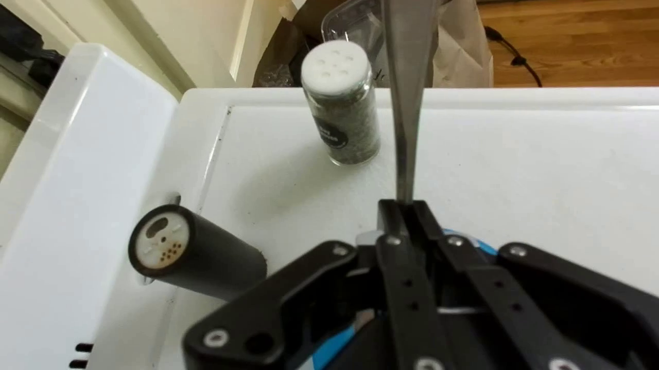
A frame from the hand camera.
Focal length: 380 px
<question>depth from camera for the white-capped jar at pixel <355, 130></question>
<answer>0.244 m.</answer>
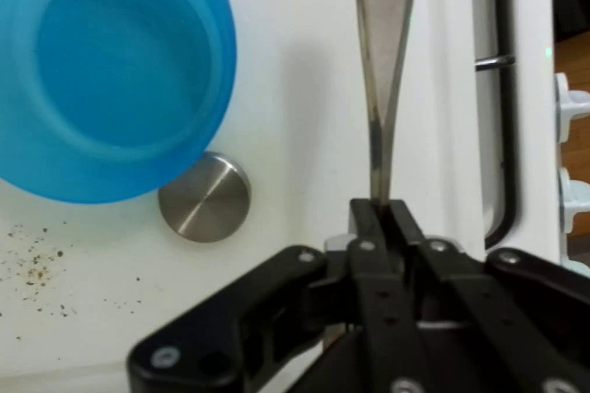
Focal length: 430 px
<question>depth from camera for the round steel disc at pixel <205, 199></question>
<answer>0.210 m.</answer>
